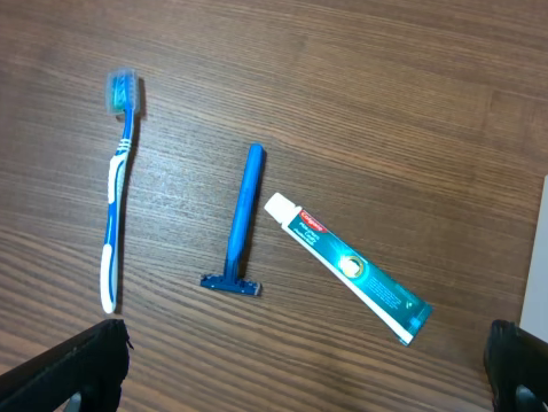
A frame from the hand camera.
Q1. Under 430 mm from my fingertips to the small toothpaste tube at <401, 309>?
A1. Yes

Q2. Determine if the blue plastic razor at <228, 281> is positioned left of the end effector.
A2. Yes

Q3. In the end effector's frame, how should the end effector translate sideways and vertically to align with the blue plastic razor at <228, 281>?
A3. Aligning the claw with the blue plastic razor at <228, 281> in the gripper's own frame takes 2.2 in left and 3.7 in down.

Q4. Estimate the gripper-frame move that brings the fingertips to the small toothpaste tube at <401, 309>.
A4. The fingertips will meet the small toothpaste tube at <401, 309> after a gripper-frame move of 2.7 in right, 4.4 in down and 5.4 in forward.

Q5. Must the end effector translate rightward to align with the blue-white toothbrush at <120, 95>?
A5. No

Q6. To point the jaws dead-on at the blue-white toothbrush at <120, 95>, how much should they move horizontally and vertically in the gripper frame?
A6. The alignment correction needed for the blue-white toothbrush at <120, 95> in the gripper's frame is 5.8 in left and 0.9 in up.

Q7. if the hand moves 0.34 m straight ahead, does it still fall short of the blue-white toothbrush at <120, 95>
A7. No

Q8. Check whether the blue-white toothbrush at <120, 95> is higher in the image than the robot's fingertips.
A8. Yes.

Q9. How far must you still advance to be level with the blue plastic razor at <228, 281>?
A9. For the fingertips to be even with the blue plastic razor at <228, 281>, the arm must advance 5.7 in.

